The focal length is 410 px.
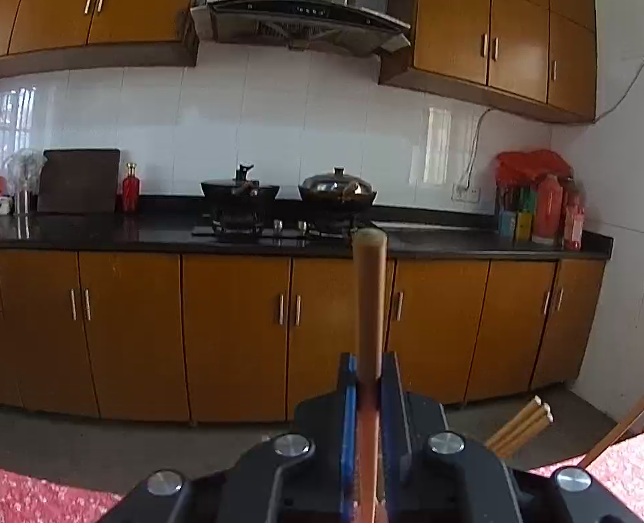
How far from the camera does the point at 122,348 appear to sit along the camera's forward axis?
4.284 feet

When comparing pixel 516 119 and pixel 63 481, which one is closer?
pixel 63 481

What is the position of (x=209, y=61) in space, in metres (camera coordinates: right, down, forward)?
(-0.524, -0.892, 1.654)

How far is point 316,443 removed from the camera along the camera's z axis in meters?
0.078

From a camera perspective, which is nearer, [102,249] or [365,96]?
[102,249]

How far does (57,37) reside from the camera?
1.170m

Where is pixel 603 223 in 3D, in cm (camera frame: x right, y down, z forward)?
(138.5, -19.4, 168.9)

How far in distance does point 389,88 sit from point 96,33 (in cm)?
134.0

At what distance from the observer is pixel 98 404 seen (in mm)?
1336

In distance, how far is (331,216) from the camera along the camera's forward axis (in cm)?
159.3

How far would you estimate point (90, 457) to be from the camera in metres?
1.176

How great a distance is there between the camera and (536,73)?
1.583 metres

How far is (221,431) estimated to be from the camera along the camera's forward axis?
146.3 cm

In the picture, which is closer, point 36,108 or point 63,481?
point 63,481

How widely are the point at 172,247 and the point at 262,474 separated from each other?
1.296 m

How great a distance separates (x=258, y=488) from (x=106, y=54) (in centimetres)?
177.7

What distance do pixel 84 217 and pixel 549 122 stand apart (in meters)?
2.414

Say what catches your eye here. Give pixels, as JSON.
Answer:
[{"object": "wooden chopstick", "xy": [369, 310]}]
